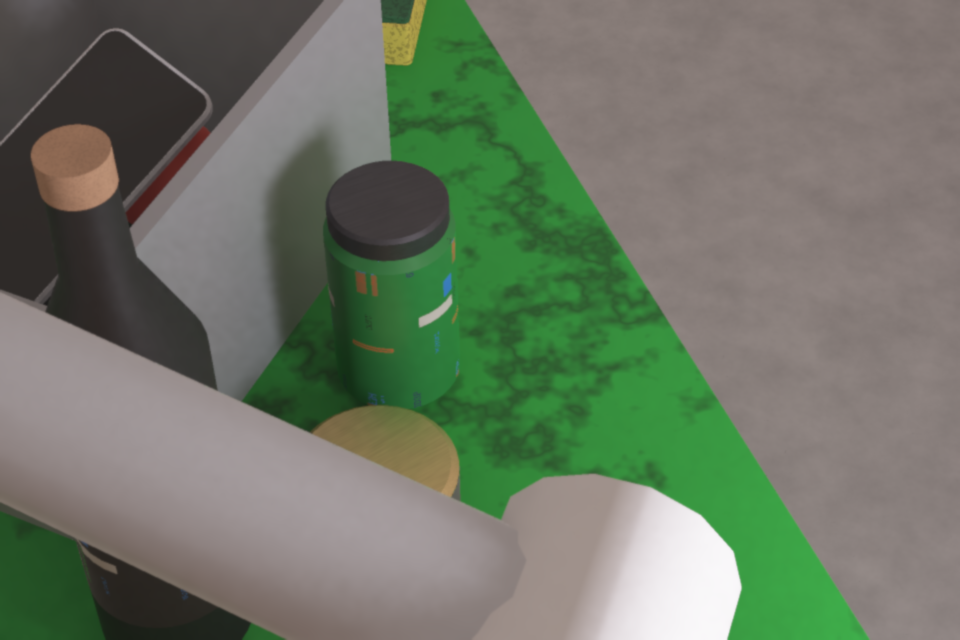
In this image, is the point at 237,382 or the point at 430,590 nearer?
the point at 430,590

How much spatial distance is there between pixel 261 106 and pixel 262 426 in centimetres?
39.6

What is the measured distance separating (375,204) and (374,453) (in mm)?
126

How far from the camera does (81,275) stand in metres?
0.72

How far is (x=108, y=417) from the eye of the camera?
54.5cm

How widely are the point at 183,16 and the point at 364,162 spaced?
0.14 m

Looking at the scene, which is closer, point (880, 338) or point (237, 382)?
point (237, 382)

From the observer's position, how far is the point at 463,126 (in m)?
1.16

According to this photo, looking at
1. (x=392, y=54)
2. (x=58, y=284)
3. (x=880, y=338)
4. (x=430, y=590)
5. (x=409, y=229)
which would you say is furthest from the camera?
(x=880, y=338)

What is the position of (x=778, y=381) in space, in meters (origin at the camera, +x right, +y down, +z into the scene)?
(0.357, 0.074, 2.212)

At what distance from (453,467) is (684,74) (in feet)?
5.77

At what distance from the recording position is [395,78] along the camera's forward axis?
3.918 ft

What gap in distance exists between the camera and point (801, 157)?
2486 mm

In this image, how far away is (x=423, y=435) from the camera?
3.093 feet

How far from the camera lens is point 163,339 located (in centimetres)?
75.1

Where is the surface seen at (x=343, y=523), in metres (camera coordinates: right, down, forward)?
(-0.039, 0.058, 0.531)

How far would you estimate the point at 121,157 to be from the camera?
0.93m
